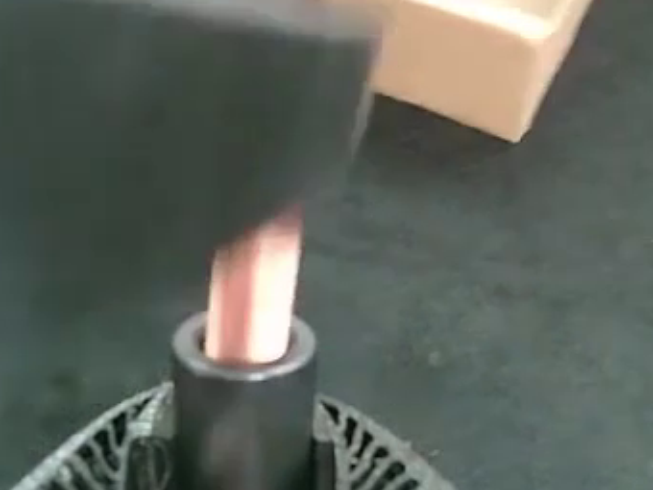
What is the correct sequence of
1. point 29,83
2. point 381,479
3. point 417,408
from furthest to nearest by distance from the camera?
point 417,408 → point 381,479 → point 29,83

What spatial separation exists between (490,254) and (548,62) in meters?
0.052

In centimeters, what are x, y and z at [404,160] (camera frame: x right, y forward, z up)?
(2.1, 23.8, 2.3)

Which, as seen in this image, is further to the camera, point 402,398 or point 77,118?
point 402,398

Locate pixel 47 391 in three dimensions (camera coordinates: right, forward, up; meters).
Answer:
(-0.068, 0.208, -0.036)

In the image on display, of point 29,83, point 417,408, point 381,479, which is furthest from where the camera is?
point 417,408

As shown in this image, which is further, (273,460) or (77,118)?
(273,460)

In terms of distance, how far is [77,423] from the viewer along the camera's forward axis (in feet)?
0.670

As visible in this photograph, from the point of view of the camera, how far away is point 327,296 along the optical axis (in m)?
0.219

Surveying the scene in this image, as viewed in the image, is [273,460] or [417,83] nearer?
[273,460]

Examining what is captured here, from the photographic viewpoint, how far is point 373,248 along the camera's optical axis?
22.5 centimetres

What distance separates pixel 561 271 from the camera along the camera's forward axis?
219 millimetres

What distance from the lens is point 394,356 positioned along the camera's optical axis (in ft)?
0.688

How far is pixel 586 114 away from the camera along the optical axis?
0.243m

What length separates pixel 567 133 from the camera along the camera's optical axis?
241mm

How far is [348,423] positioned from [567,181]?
0.431 ft

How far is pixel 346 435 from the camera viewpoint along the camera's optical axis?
0.404 feet

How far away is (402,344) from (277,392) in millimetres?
104

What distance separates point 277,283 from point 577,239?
136 mm

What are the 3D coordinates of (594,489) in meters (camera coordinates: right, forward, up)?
(0.059, 0.192, -0.054)

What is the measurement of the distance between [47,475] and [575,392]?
0.136 metres

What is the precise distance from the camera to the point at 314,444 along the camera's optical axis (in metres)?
0.122

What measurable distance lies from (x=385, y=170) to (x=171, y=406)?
0.128 m
